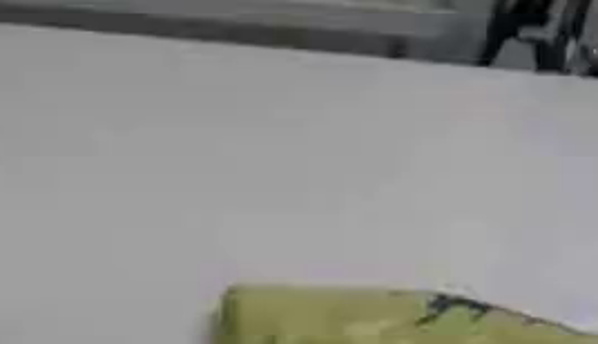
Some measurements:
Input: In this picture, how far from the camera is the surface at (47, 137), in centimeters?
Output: Looks like 40.1 cm.
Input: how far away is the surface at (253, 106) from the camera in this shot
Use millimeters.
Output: About 485 mm.
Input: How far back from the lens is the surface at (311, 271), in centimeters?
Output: That's 31.4 cm.
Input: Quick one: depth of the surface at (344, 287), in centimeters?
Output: Roughly 30.6 cm.
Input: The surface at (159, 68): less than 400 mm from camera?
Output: No
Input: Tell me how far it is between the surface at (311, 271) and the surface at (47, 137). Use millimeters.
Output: The distance is about 179 mm.
